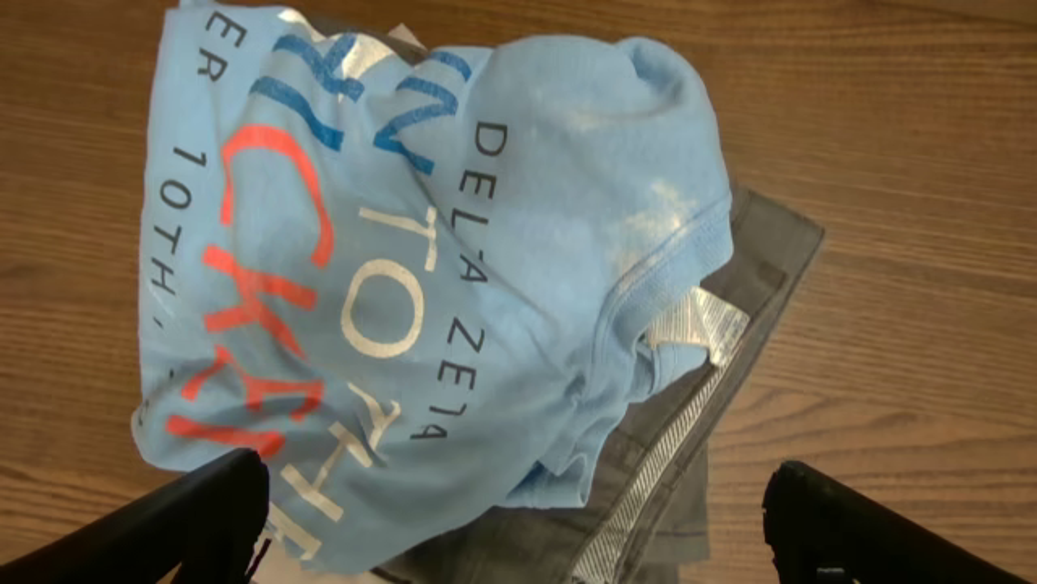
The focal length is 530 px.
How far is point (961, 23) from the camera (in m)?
0.334
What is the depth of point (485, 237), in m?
0.192
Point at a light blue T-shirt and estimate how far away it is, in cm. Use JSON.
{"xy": [430, 227], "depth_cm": 19.6}
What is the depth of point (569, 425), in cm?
22.1
